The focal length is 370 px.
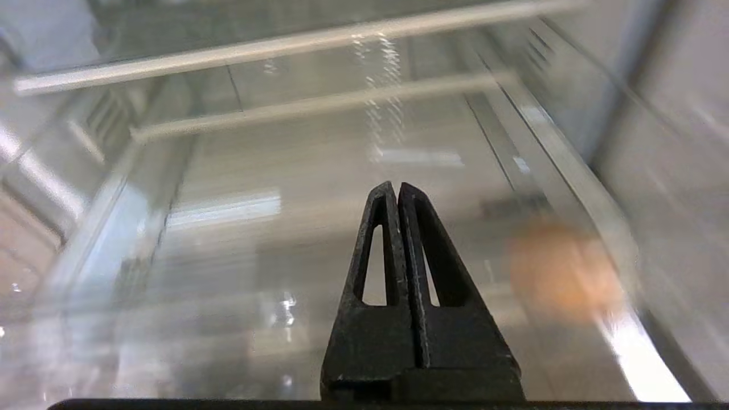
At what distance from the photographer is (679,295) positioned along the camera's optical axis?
0.231m

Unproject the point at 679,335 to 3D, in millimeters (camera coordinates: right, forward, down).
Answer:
(203, 234, 83)

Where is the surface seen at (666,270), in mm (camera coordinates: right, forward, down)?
(200, 240, 43)

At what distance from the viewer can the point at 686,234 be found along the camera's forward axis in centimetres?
22.2

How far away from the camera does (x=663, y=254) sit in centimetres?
24.0

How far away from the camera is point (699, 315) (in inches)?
8.66

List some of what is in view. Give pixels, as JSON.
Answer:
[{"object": "drawer floor", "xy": [257, 188]}]

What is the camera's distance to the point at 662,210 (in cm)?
23.8

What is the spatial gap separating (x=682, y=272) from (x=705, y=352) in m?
0.048

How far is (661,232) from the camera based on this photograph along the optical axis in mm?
240

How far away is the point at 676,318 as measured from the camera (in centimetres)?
23.5

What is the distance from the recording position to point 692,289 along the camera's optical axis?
8.77 inches
